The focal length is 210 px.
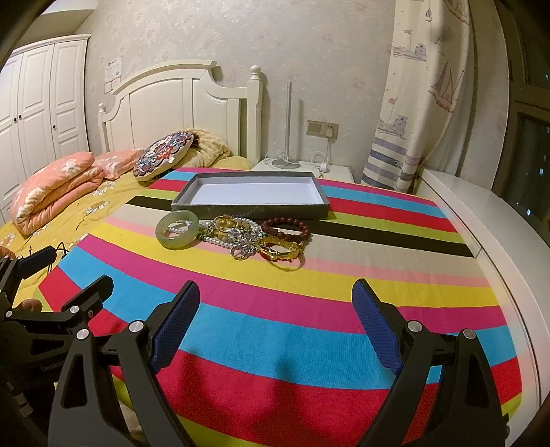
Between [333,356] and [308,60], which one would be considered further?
[308,60]

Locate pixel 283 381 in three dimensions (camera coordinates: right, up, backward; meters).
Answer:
(0.006, -0.141, -0.157)

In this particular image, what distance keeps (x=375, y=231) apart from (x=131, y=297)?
0.41 metres

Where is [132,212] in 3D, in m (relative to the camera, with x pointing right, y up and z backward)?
(-0.326, 0.034, -0.398)

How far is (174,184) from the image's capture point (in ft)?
1.71

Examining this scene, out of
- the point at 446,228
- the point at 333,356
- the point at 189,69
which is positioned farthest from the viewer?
the point at 189,69

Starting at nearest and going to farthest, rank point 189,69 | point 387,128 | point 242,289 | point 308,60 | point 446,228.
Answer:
point 242,289, point 446,228, point 387,128, point 308,60, point 189,69

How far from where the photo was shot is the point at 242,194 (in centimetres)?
46.4

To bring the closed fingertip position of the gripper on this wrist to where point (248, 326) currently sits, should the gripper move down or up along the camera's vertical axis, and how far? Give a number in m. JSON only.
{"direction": "down", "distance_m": 0.069}

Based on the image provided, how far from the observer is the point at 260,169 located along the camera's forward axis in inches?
41.78

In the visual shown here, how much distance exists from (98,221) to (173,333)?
864 mm

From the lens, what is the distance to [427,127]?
0.47m

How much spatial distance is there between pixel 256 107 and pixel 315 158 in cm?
44.7

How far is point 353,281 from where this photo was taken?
0.864 ft

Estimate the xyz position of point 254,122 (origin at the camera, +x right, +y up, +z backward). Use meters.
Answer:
(-0.125, 0.587, -1.086)

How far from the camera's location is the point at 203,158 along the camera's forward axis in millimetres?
1025

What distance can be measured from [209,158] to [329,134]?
2.203ft

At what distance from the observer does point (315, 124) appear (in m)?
1.07

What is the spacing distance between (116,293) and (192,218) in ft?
0.58

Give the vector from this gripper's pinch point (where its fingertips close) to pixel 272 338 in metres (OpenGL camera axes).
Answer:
(-0.005, -0.077, -0.067)

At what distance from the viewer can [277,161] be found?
113.3 centimetres

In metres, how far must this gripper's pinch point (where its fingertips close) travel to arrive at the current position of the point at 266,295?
0.12

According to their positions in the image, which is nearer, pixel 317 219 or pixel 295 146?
pixel 317 219

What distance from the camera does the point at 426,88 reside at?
1.316 feet

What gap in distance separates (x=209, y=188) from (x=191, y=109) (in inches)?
38.61

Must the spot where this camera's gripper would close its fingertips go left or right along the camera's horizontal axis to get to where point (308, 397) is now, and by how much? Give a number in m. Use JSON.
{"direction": "right", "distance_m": 0.027}

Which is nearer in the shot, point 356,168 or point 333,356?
point 333,356
